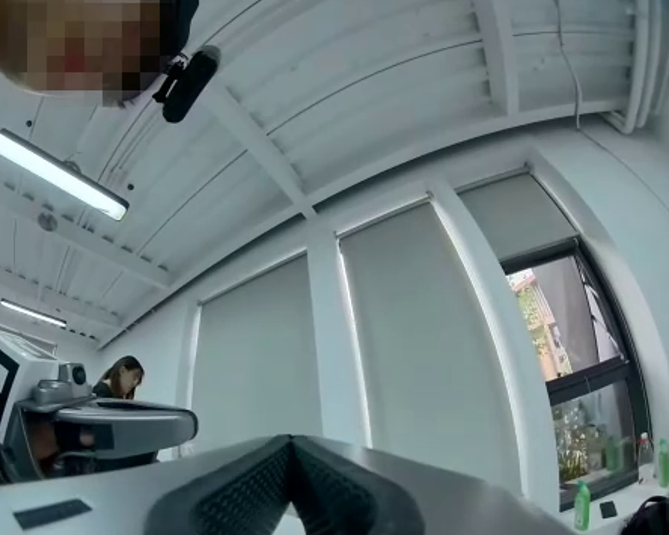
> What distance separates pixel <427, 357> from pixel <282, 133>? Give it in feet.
5.4 ft
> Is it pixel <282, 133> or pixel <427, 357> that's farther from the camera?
Pixel <282, 133>
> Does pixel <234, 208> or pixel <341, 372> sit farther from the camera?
Pixel <234, 208>
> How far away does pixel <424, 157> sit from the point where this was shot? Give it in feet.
5.3 ft
